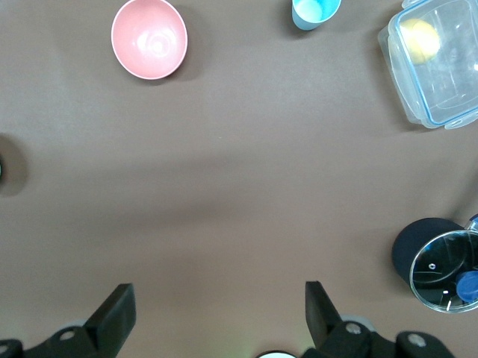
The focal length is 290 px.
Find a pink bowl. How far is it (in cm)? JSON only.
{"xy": [148, 29], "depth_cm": 53.9}
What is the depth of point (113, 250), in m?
0.66
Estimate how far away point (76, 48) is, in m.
0.56
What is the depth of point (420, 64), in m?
0.51
